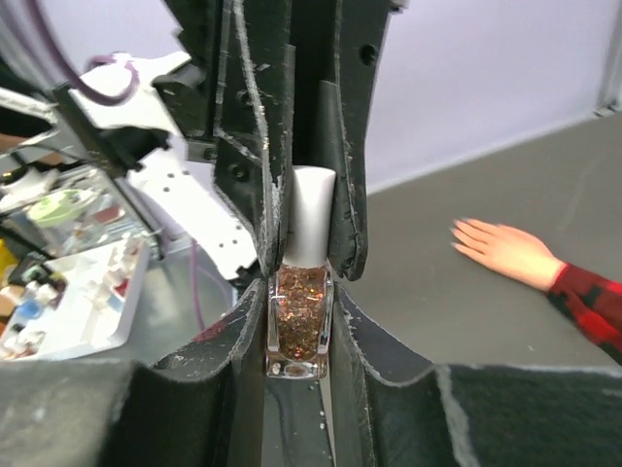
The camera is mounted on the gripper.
What's the minimum gripper opening that fits around the white brush cap? Answer in cm. Leave out the unit.
Answer:
1.2
Q: distance between the glitter polish bottle at (301, 286) and the white brush cap at (314, 182)? Answer in cm. Leave out the unit.
Answer:
3.2
which is deeper the red-and-black plaid sleeve or the glitter polish bottle
Answer:
red-and-black plaid sleeve
What would a ruler say the white brush cap is, lengthwise? Answer in cm. Leave out the unit.
Answer:
3.1
